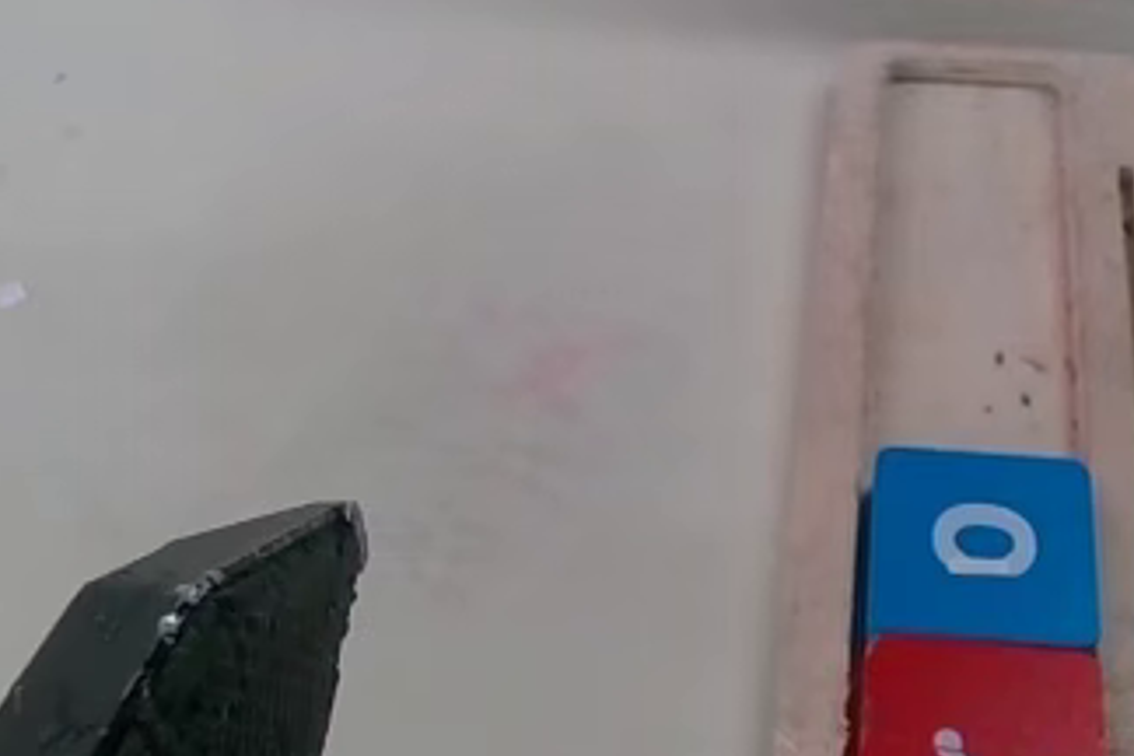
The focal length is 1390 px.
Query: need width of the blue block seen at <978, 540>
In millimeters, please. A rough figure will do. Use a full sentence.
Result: The breadth of the blue block seen at <978, 540> is about 30mm.
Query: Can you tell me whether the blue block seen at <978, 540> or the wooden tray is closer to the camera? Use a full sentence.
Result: From the camera's viewpoint, the closer of the blue block seen at <978, 540> and the wooden tray is the blue block.
